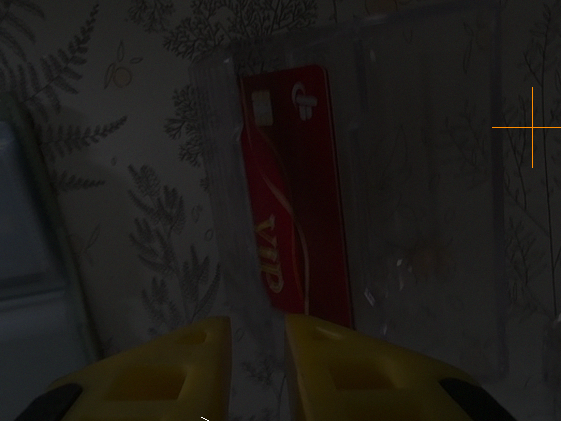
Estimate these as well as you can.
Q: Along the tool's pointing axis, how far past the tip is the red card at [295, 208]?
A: 48 millimeters
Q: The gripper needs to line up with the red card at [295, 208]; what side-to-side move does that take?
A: right 13 millimeters
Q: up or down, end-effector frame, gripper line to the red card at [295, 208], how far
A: up 5 millimeters
